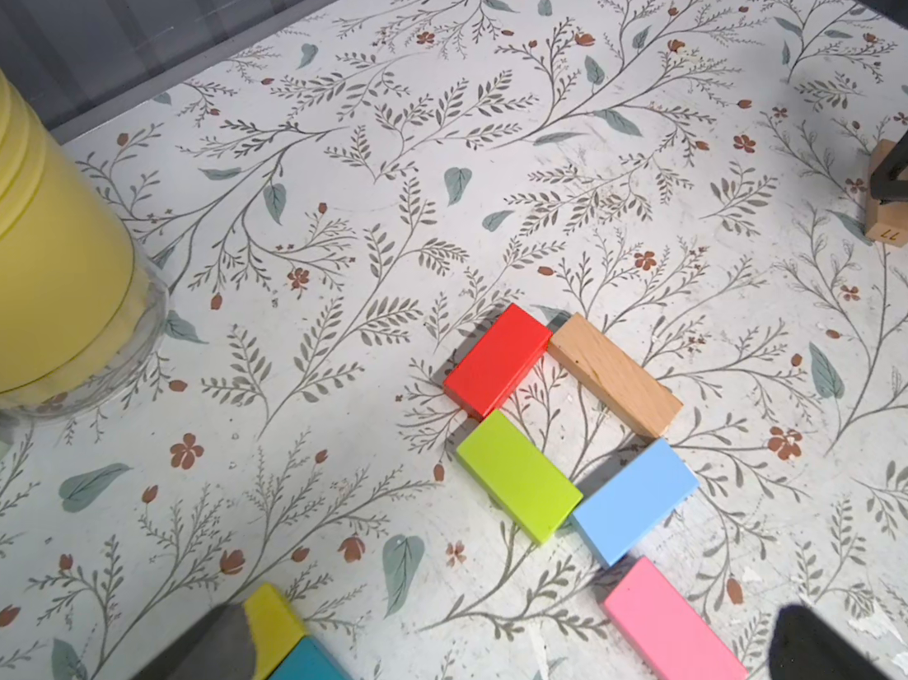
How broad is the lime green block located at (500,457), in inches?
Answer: 1.2 inches
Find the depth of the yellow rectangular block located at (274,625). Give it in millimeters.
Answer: 239 millimeters
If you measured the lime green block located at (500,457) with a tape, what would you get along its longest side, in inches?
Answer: 2.3 inches
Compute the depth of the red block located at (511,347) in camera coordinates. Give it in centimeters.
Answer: 30.3 centimeters
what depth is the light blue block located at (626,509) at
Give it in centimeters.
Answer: 26.7 centimeters
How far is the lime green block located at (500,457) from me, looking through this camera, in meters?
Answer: 0.276 meters
